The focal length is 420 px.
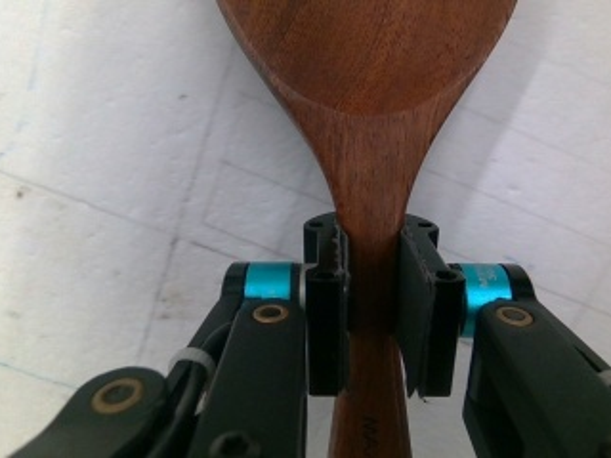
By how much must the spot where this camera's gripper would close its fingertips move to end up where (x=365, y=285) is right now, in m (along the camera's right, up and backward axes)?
(-0.003, -0.004, 0.027)

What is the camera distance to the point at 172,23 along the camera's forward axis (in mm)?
112

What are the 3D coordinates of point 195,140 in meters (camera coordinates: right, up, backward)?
(-0.031, 0.025, -0.119)

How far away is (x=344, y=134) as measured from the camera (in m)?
0.079

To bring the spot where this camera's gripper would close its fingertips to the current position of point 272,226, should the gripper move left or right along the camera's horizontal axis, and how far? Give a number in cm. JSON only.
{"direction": "left", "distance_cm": 2.5}

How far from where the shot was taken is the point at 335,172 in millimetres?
81

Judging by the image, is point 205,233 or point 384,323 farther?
point 205,233

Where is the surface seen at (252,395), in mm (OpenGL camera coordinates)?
(-7, -21, -52)

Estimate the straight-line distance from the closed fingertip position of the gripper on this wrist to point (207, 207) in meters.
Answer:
0.048

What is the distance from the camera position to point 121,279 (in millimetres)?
131

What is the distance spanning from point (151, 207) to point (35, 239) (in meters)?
0.038

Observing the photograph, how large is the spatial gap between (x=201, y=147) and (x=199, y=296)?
0.150 ft

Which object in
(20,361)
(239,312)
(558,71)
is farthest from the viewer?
(20,361)

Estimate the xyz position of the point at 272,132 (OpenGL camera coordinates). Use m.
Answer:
(-0.009, 0.027, -0.117)

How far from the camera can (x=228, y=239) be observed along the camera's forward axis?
12.6 cm

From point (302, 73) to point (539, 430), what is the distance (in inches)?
2.66

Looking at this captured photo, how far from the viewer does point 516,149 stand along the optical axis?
0.374 ft

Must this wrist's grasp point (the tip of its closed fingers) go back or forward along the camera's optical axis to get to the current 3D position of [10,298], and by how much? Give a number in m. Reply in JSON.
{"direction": "forward", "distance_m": 0.022}

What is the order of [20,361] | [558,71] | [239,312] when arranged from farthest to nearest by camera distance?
[20,361] > [558,71] > [239,312]

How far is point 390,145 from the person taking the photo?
0.260 feet

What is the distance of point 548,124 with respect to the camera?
0.112 meters

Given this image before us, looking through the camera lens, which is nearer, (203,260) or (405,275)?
(405,275)

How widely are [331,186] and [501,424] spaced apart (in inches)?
2.01

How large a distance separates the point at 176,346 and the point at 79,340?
0.104ft

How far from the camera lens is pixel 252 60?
0.272 feet

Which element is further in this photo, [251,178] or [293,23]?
[251,178]
